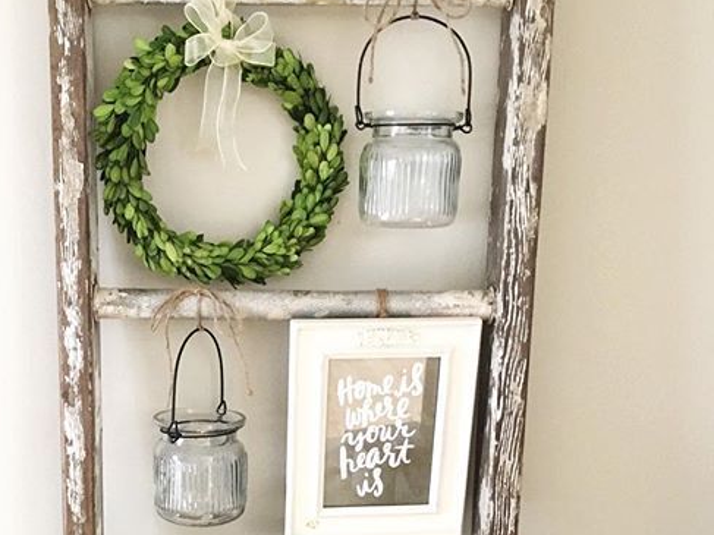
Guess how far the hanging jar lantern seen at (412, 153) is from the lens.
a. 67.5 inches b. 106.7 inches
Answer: a.
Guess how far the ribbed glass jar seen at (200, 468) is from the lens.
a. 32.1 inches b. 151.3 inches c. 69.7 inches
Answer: c.
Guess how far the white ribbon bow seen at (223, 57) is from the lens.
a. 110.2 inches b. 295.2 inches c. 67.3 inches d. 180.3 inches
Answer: c.
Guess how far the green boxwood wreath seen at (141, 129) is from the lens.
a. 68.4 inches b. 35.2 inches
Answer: a.
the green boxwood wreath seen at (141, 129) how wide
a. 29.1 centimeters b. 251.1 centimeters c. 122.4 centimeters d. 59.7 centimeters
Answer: a.
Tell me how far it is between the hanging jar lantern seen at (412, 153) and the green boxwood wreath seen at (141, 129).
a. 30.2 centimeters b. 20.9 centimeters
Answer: a.
